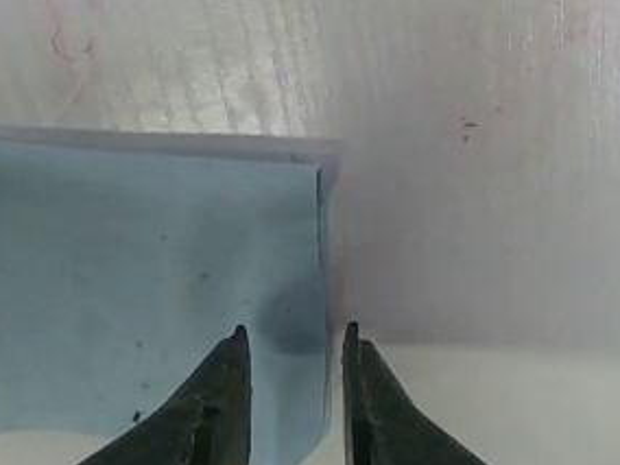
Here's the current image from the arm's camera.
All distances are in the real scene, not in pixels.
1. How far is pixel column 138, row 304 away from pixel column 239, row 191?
Looks like 3.3 centimeters.
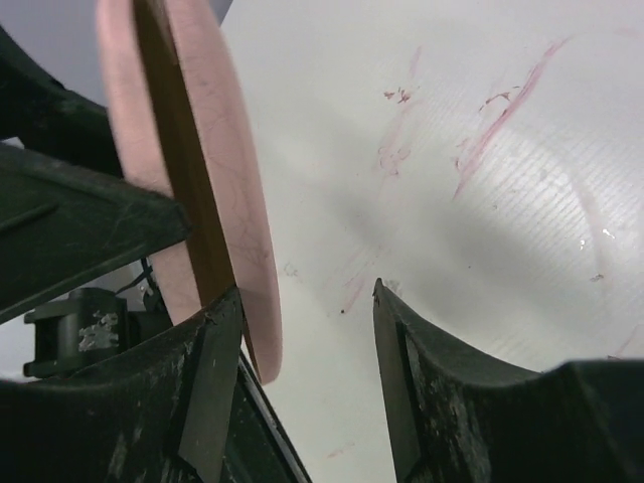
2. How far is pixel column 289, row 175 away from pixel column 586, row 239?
Looks like 25.4 centimeters.
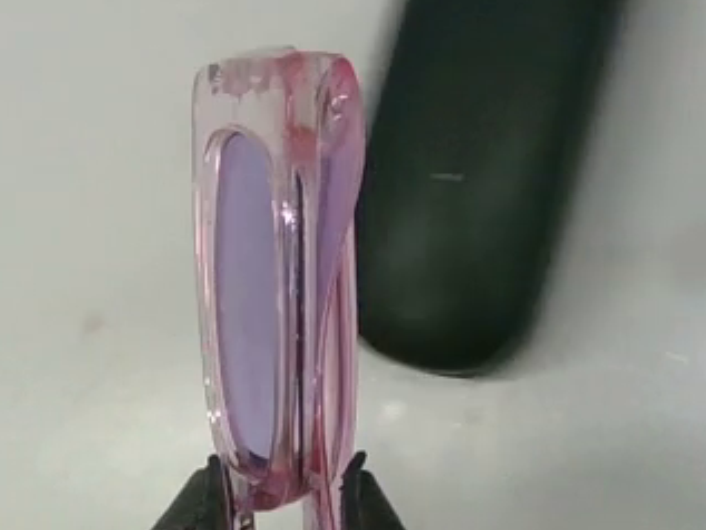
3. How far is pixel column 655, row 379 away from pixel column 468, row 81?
Looks like 9.5 centimeters.
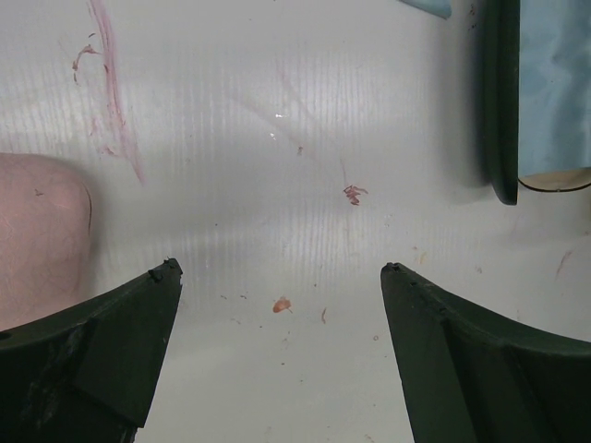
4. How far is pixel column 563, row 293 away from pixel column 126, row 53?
Looks like 41.1 centimeters.
